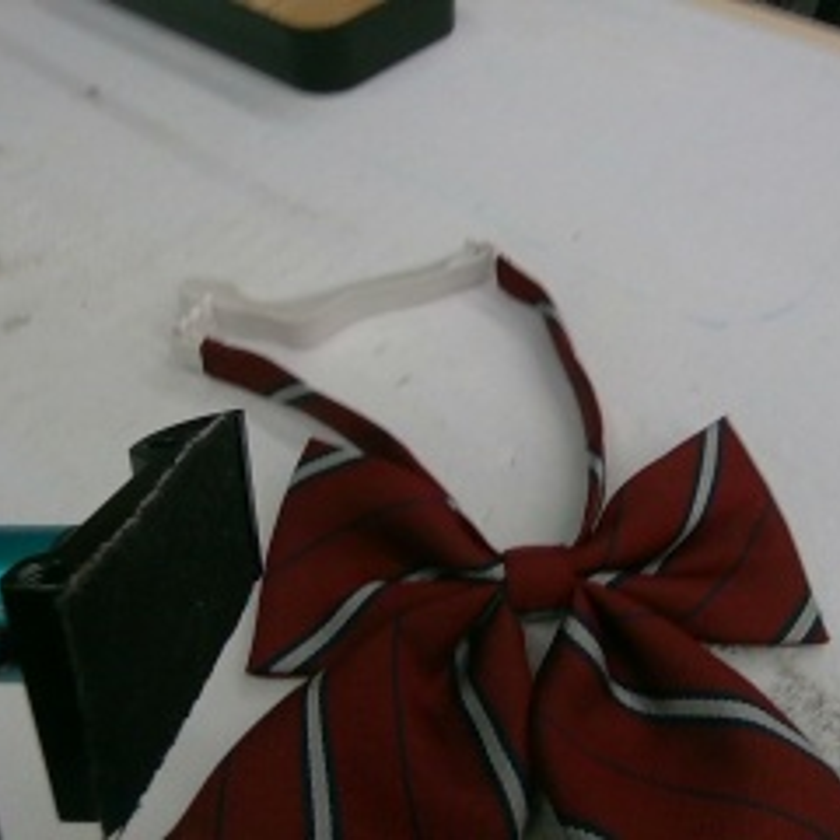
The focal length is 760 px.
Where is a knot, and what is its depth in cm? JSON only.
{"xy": [540, 582], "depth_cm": 17.2}
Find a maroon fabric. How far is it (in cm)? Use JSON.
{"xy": [425, 743], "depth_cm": 15.3}
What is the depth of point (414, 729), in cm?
15.5
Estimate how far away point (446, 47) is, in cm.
35.6
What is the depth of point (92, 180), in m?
0.289
